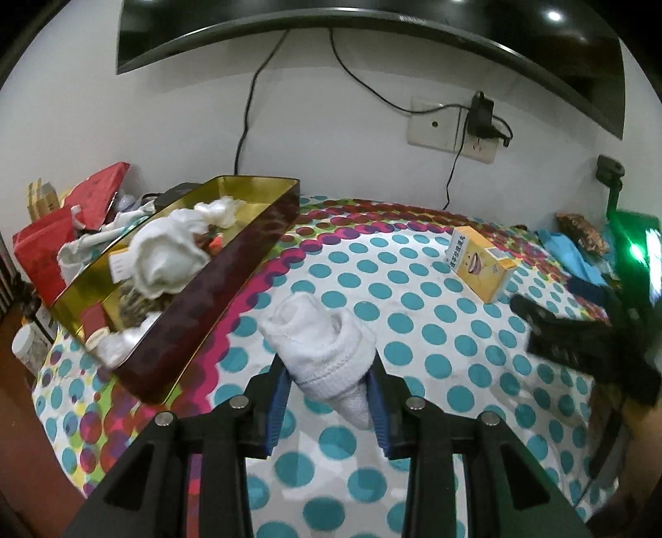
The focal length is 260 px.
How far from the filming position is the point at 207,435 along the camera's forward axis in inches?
2.22

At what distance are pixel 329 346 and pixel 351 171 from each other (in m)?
0.394

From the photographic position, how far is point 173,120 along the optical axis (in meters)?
0.357

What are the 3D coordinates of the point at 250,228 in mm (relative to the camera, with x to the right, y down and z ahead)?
(-75, -57, 241)

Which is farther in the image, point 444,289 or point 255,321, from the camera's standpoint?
point 444,289

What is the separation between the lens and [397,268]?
288mm

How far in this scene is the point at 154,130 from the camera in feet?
1.203

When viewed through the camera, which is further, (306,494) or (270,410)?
(306,494)

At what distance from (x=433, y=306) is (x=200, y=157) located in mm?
484

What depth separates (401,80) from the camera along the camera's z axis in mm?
296

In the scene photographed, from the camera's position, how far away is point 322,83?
316 millimetres

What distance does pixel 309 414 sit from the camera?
157 millimetres

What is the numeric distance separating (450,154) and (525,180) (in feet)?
0.591

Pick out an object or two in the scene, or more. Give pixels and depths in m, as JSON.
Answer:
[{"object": "rolled white sock", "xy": [320, 346], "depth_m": 0.095}, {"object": "long tin tray", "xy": [232, 265], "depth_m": 0.223}]

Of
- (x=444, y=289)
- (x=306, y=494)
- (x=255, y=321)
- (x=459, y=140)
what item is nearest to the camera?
(x=306, y=494)

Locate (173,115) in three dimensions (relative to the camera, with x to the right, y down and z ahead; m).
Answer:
(-0.302, -0.336, 0.349)

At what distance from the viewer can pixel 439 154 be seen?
1.211 feet

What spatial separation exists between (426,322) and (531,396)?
0.425 ft
